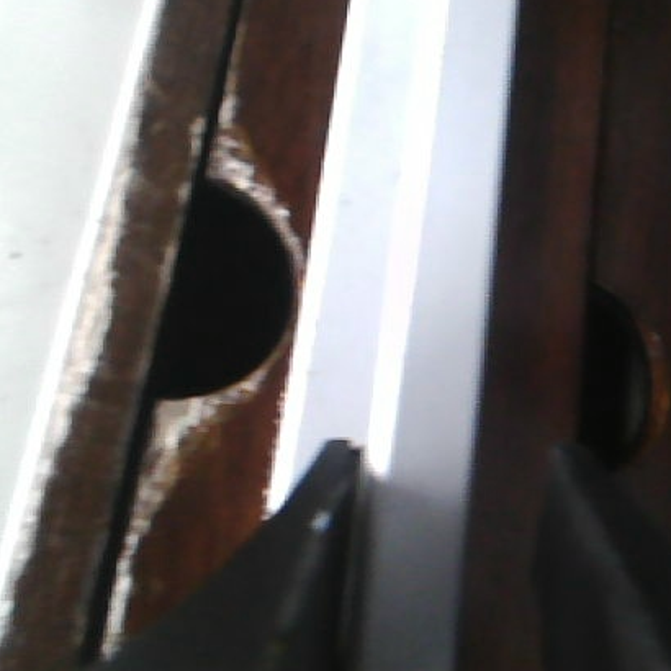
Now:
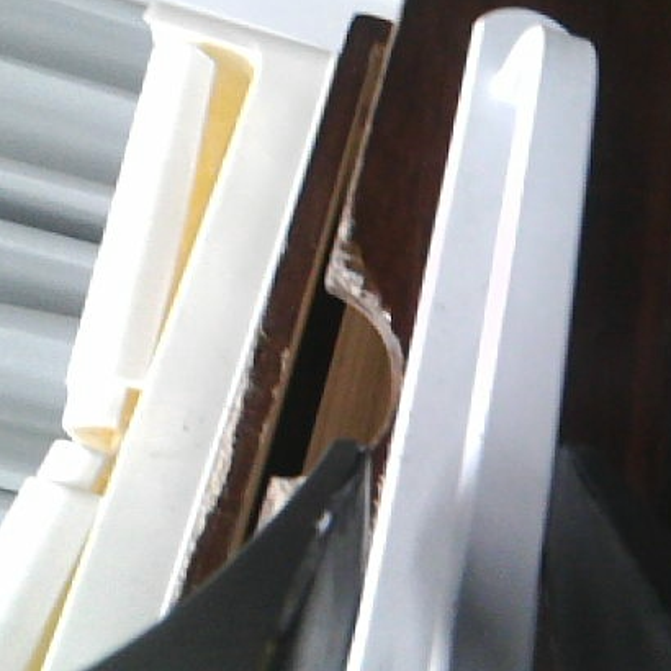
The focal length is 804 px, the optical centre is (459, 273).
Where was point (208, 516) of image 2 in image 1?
[74, 411]
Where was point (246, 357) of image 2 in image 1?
[123, 129]
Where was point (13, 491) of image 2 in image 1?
out of view
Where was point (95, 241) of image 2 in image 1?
out of view
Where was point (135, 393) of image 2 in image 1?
out of view
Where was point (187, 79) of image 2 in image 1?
out of view
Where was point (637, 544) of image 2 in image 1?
on the gripper
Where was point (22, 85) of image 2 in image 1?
out of view
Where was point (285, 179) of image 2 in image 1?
out of view
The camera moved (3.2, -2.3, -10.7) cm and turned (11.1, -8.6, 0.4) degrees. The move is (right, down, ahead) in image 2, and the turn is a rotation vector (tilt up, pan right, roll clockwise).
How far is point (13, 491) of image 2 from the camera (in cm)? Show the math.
Match in image 1: out of view, so can't triangulate
Estimated depth: about 72.4 cm
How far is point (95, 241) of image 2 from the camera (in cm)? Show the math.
Match in image 1: out of view, so can't triangulate
Estimated depth: about 88.3 cm
